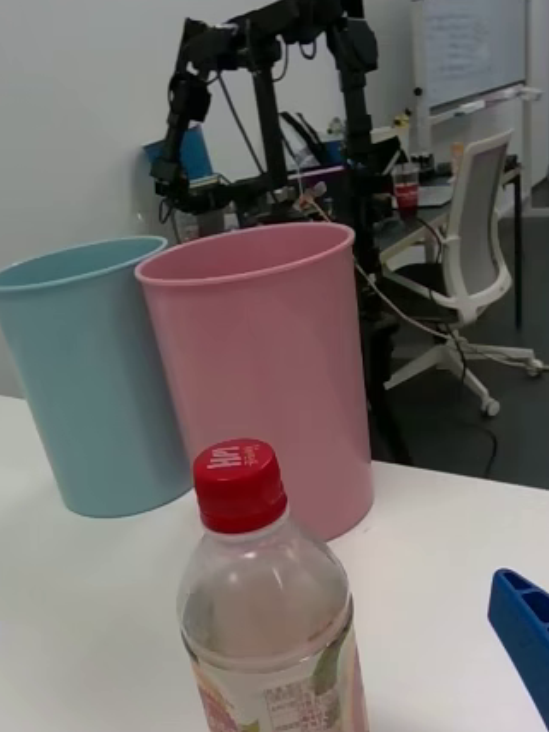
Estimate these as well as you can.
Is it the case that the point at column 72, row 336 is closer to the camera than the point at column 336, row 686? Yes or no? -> No.
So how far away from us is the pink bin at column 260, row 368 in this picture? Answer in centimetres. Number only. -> 45.5
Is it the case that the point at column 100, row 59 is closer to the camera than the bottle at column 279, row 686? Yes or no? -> No.
